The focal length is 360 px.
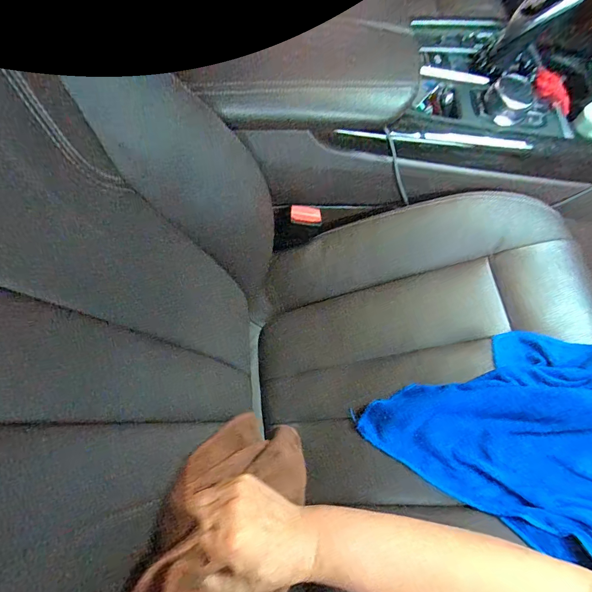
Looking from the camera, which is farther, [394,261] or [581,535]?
[394,261]

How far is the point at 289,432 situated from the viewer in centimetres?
43.6

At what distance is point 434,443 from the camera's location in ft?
1.456

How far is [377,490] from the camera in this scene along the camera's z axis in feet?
1.480

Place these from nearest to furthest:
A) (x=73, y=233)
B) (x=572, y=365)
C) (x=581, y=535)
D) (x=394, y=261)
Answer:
(x=73, y=233), (x=581, y=535), (x=572, y=365), (x=394, y=261)

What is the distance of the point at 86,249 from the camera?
259mm

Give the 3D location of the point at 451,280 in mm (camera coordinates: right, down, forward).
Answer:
(235, -21, 548)

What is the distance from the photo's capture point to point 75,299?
0.797ft

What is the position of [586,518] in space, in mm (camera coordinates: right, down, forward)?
(320, 244, 370)

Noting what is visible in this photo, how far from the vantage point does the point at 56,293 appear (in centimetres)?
23.3

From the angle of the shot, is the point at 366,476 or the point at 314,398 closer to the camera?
the point at 366,476

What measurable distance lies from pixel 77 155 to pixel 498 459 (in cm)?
52.4

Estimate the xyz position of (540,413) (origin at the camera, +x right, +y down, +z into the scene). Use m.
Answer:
(0.293, 0.141, 0.418)

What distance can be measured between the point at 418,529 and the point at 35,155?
1.316ft

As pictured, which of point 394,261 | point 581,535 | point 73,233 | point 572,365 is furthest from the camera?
point 394,261

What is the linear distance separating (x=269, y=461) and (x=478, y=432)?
0.268 metres

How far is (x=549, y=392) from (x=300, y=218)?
392 millimetres

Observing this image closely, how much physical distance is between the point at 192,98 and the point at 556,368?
1.683 feet

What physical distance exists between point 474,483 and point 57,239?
19.47 inches

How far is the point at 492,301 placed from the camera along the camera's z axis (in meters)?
0.509

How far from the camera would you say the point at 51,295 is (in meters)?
0.229

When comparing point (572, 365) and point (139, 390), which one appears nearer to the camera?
point (139, 390)

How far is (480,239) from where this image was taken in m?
0.537
